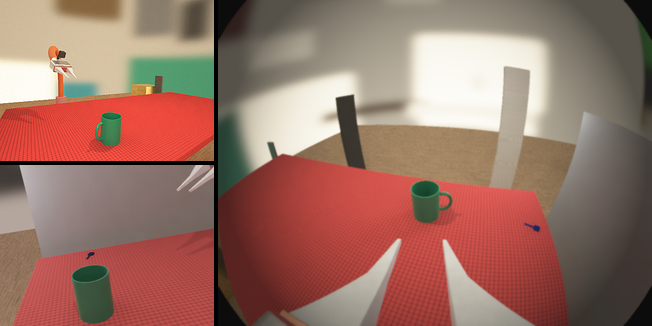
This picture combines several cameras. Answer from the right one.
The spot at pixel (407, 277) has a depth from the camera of 27.0 cm.
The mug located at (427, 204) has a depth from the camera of 38.6 cm.
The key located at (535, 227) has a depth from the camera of 36.5 cm.
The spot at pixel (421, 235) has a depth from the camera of 37.8 cm.
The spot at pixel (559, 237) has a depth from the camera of 42.5 cm.
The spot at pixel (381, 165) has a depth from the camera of 254.5 cm.
